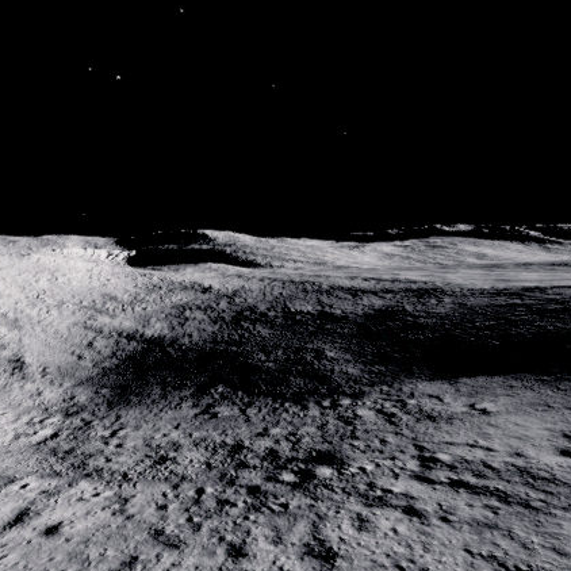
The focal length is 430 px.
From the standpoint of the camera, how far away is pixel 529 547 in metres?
9.20

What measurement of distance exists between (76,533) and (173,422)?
1696cm

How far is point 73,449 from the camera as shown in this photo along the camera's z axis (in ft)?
85.8

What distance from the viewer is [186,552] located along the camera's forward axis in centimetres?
1117

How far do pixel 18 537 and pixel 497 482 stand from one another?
14.3 meters

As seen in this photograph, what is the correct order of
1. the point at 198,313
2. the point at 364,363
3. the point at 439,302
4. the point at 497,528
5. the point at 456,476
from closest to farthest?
the point at 497,528 → the point at 456,476 → the point at 364,363 → the point at 439,302 → the point at 198,313

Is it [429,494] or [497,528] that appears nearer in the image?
[497,528]

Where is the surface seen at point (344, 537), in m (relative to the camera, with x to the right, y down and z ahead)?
(1.48, 6.20, 10.87)

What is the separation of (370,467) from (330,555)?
6.82 meters

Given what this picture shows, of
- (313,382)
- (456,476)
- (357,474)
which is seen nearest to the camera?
(456,476)

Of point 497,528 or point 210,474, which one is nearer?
point 497,528

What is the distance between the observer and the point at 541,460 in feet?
46.8

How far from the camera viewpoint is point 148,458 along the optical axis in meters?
22.7

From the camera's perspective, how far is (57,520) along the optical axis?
1471 centimetres

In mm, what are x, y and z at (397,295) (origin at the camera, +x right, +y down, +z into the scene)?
(18710, 1775, 71240)

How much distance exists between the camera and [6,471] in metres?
22.2

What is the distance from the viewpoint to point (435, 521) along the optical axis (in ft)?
36.5

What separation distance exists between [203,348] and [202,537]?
136ft

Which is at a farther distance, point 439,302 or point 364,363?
point 439,302

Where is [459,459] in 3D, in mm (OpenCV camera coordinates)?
(6374, 6347, 15794)

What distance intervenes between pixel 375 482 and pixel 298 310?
52.4 metres

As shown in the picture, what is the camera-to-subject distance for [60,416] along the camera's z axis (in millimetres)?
36172

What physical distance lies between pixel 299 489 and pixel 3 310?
6037 centimetres
